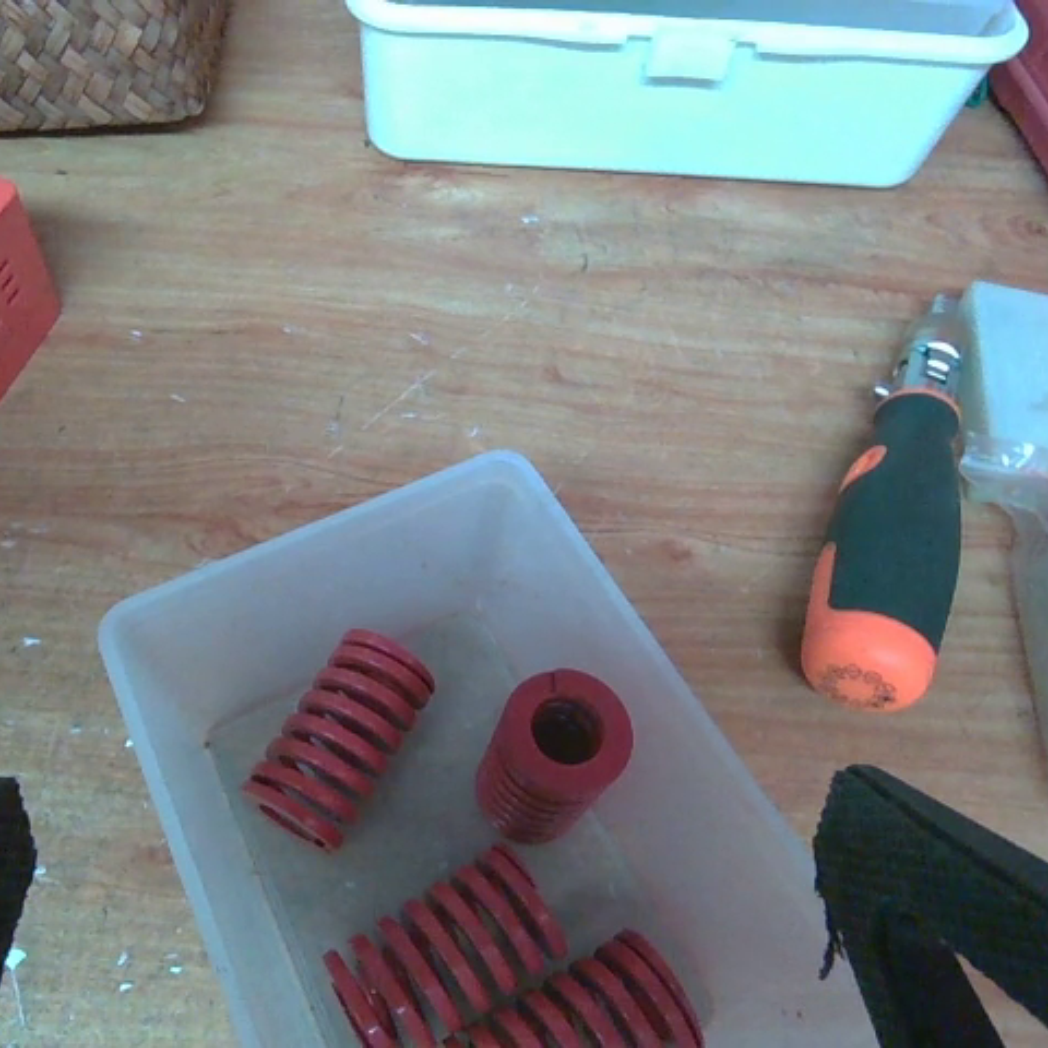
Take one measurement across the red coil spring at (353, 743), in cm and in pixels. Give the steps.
Actual span ≈ 2.6 cm
Opposite edges: (298, 708), (385, 763)
Apparent span = √((385 - 298)² + (763 - 708)²) = 103 px
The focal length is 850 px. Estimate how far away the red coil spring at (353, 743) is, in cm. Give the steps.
Depth = focal length · actual span / apparent span = 850 · 2.6 / 103 = 21.5 cm
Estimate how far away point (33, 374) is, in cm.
31.1
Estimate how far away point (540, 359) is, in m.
0.32
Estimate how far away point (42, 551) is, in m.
0.27
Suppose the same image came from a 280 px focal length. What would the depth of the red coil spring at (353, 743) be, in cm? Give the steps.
Depth = focal length · actual span / apparent span = 280 · 2.6 / 103 = 7.1 cm
